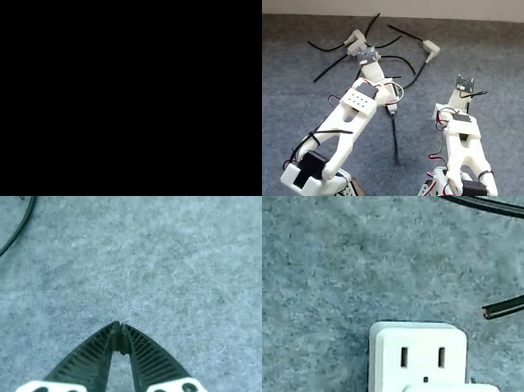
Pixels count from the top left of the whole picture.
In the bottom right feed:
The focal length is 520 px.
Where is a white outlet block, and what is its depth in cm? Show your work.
Location: (418, 356)
Endpoints: (370, 377), (464, 377)
Apparent size = 464 − 370 = 94 px
Real size ≈ 3.0 cm
Distance = focal length × real size ÷ apparent size = 520 × 3.0 ÷ 94 = 16.6 cm
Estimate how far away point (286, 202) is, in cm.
16.8
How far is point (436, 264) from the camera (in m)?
0.184
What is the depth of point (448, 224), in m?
0.184
